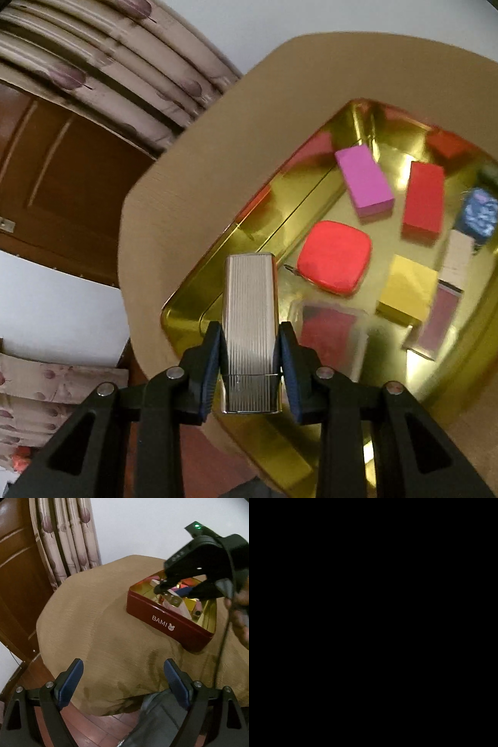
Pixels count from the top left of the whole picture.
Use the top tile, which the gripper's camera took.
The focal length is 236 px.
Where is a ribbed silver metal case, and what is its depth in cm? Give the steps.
Position in the image: (250, 322)
Edges: (222, 334), (278, 332)
Span in the image = √((278 - 222)² + (334 - 332)²) = 56 px
Actual span ≈ 2.6 cm
Distance = focal length × actual span / span in the image = 236 × 2.6 / 56 = 11.0 cm
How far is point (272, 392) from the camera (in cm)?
9.3
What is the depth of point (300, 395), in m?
0.067
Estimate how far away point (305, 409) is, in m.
0.062
